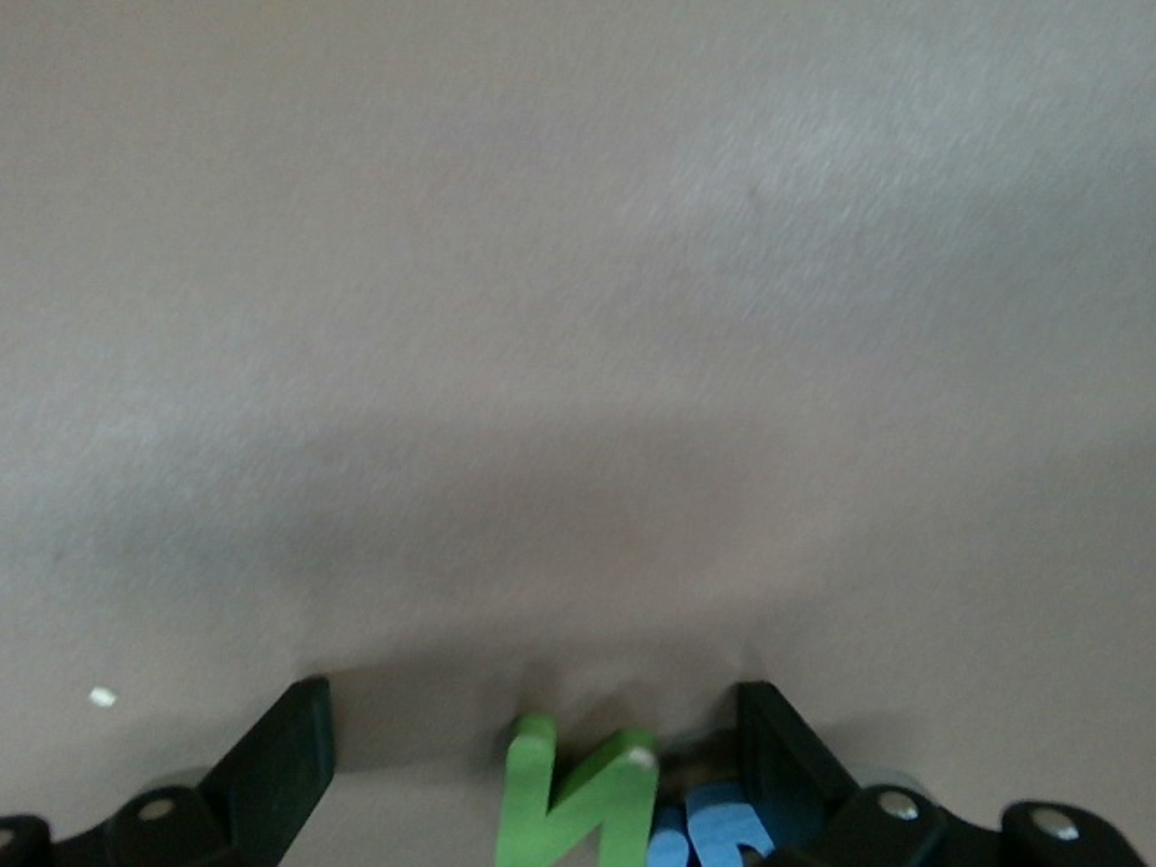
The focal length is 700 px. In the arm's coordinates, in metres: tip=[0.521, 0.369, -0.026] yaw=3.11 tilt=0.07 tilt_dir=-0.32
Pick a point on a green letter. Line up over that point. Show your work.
Green letter: pixel (575, 799)
Spot straight below the gripper: (536, 690)
Offset right in the picture ≈ 0.011 m
Offset up in the picture ≈ -0.011 m
Picture right, in the arm's axes = (cos(yaw), sin(yaw)) = (cos(3.11), sin(3.11)) = (-1.000, 0.032)
Picture up, in the arm's axes = (-sin(yaw), cos(yaw)) = (-0.032, -1.000)
Move = offset right * picture right + offset up * picture up = 0.011 * (-1.000, 0.032) + (-0.011) * (-0.032, -1.000) = (-0.011, 0.011) m
Target = tip + move = (0.521, 0.369) + (-0.011, 0.011) = (0.510, 0.380) m
Length of the move = sqrt((-0.011)^2 + 0.011^2) = 0.016 m
Lined up before the move (within 0.02 m)? 0.016 < 0.02, so yes
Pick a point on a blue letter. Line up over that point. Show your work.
Blue letter: pixel (714, 840)
Spot straight below the gripper: (536, 690)
Offset right in the picture ≈ 0.039 m
Offset up in the picture ≈ -0.018 m
Picture right, in the arm's axes = (cos(yaw), sin(yaw)) = (cos(3.11), sin(3.11)) = (-1.000, 0.032)
Picture up, in the arm's axes = (-sin(yaw), cos(yaw)) = (-0.032, -1.000)
Move = offset right * picture right + offset up * picture up = 0.039 * (-1.000, 0.032) + (-0.018) * (-0.032, -1.000) = (-0.038, 0.019) m
Target = tip + move = (0.521, 0.369) + (-0.038, 0.019) = (0.483, 0.388) m
Length of the move = sqrt((-0.038)^2 + 0.019^2) = 0.042 m
Lined up before the move (within 0.02 m)? 0.042 >= 0.02, so no
